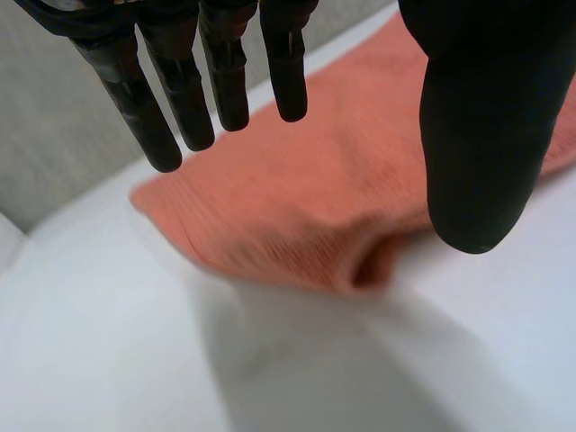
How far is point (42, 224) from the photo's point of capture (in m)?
0.59

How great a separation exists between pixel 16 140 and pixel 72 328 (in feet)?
1.43

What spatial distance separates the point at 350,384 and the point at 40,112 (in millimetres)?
633

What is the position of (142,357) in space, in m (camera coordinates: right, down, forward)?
(-0.104, 0.099, 0.249)

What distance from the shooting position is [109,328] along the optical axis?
28.1 centimetres

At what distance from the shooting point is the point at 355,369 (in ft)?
0.63

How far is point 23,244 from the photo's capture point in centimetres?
55.6

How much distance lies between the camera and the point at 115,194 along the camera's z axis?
0.53 metres

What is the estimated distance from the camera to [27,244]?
531mm

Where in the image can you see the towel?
(342, 181)

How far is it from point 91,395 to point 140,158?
491 mm

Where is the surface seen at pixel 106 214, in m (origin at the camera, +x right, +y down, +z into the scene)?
(-0.247, -0.006, 0.476)

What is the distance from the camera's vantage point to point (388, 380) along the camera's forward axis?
0.600 feet

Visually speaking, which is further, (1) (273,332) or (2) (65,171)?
(2) (65,171)

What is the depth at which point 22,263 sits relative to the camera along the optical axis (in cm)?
46.6

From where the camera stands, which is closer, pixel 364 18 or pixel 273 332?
pixel 273 332

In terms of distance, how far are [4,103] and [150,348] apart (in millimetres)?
527

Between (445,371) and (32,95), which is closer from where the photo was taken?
(445,371)
